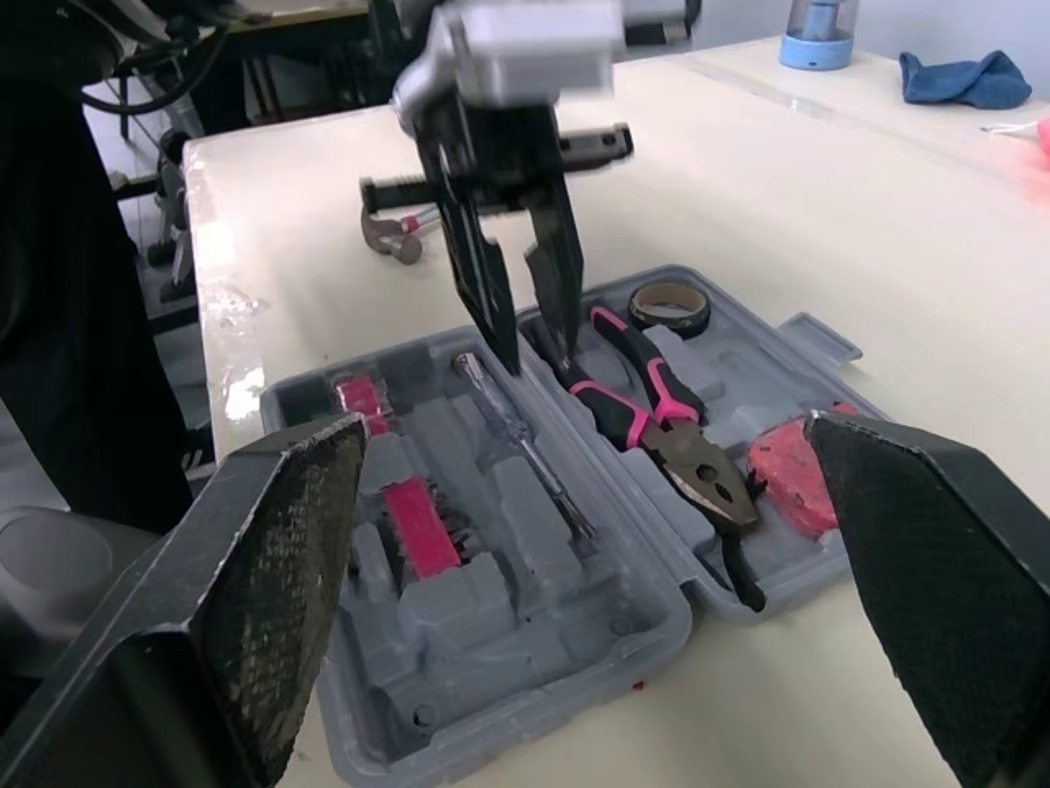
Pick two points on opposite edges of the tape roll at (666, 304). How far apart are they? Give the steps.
Real size ≈ 4.2 cm
Edge pixels: (631, 295), (707, 316)
Apparent size = √((707 - 631)² + (316 - 295)²) = 79 px
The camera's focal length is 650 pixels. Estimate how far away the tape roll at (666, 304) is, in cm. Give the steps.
Distance = focal length × real size / apparent size = 650 × 4.2 / 79 = 34.6 cm
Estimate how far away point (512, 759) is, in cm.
19.4
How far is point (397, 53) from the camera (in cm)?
23.6
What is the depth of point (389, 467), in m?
0.27
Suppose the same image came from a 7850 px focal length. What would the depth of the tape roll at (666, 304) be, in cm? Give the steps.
Distance = focal length × real size / apparent size = 7850 × 4.2 / 79 = 417.3 cm
